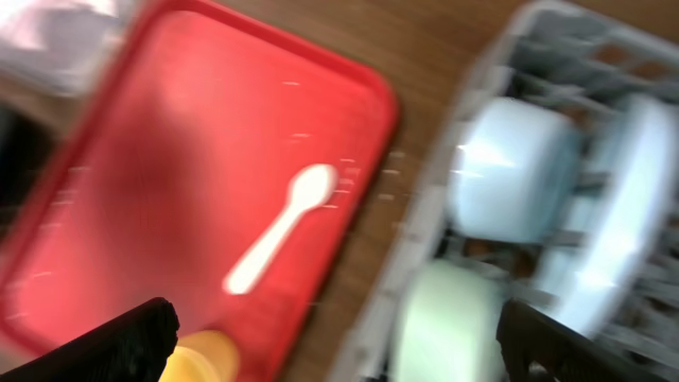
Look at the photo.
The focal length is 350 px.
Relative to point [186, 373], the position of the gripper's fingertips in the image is higher.
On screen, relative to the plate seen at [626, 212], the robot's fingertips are lower.
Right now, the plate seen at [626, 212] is 15.1 cm from the gripper tips.
